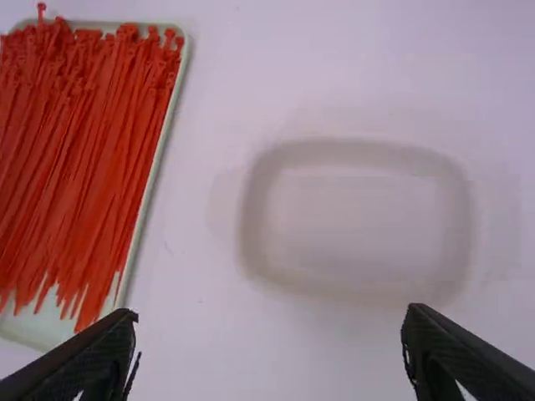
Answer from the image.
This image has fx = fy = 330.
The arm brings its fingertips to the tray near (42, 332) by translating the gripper 0.239 m to the left, 0.197 m down and 0.177 m forward.
